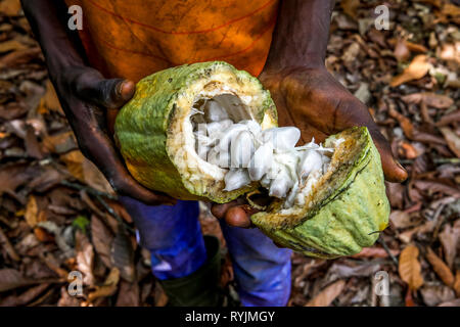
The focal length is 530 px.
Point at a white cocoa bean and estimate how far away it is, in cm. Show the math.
Position in the image: (282, 137)
Opposite edges: (262, 137), (300, 137)
Size in pixels = 300 - 262 = 38 px
True size: about 2.8 cm
Distance from the camera = focal length * true size / size in pixels = 530 * 2.8 / 38 = 39.1 cm
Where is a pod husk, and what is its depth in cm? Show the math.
Position in the image: (172, 133)
Opposite edges: (137, 180), (235, 69)
Size in pixels = sqrt((235 - 137)^2 + (180 - 69)^2) = 148 px
True size: about 10.8 cm
Distance from the camera = focal length * true size / size in pixels = 530 * 10.8 / 148 = 38.7 cm
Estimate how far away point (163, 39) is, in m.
0.42
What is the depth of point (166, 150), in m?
0.37
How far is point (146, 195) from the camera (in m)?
0.45
